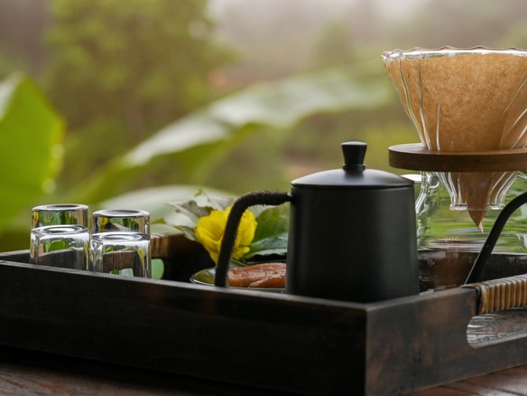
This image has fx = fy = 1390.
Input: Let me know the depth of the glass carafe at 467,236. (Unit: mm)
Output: 921 millimeters.
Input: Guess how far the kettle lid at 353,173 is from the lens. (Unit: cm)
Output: 82.5 centimeters.
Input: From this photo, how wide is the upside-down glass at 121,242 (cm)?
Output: 3.9 centimeters.
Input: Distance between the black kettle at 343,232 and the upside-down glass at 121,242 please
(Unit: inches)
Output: 6.7 inches.
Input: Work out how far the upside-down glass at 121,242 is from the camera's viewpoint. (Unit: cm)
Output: 90.0 centimeters.
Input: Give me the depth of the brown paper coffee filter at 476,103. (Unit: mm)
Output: 896 millimeters.
